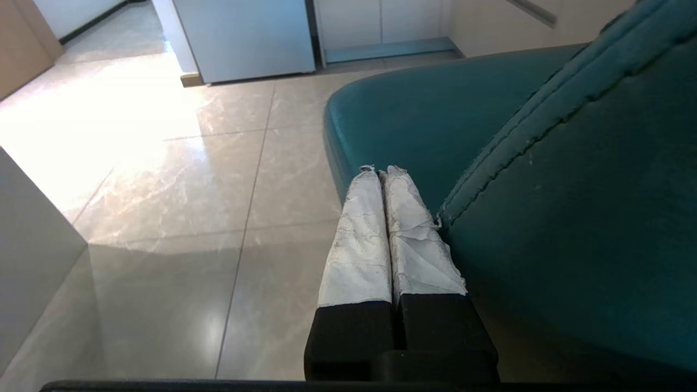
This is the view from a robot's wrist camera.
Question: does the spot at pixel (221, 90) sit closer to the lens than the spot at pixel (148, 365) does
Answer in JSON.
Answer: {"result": false}

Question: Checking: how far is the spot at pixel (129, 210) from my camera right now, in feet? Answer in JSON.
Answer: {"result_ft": 4.1}

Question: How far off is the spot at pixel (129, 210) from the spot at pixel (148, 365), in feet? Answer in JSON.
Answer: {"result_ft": 2.0}

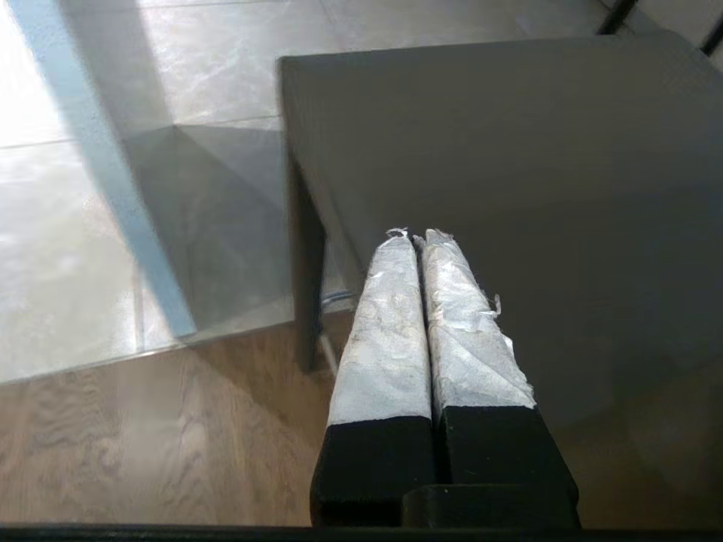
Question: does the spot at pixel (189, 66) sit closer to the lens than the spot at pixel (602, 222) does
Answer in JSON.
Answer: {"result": false}

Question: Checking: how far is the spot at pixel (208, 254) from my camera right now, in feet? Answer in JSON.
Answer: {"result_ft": 3.3}

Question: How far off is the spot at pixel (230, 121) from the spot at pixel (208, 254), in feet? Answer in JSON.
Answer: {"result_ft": 1.4}

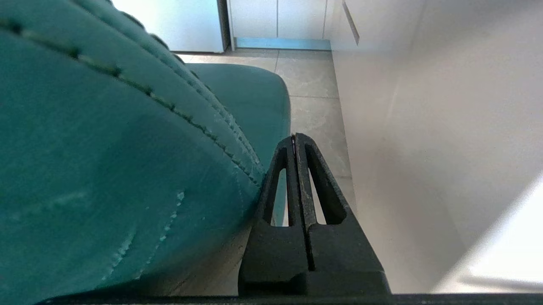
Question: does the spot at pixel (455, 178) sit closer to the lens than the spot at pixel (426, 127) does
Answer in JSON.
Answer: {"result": true}

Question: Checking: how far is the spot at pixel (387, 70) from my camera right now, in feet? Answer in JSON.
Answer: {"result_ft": 2.0}

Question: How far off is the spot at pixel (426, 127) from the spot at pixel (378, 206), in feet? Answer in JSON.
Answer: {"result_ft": 0.9}

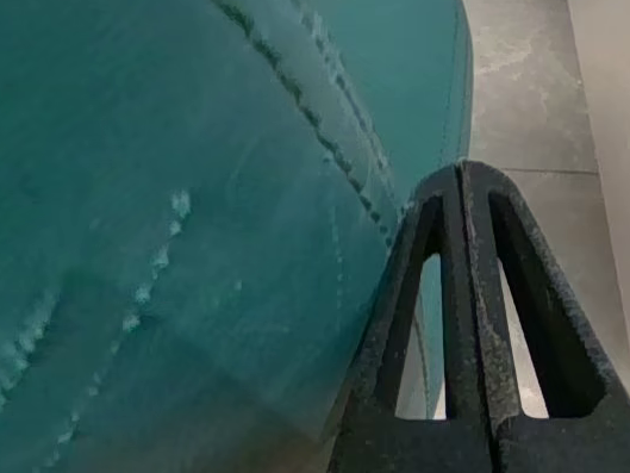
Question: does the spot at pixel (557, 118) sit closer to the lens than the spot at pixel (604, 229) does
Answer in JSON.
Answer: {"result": false}

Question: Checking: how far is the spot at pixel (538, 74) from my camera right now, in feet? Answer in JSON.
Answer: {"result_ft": 4.7}

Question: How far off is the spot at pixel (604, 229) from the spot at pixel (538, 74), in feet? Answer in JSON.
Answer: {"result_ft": 1.4}

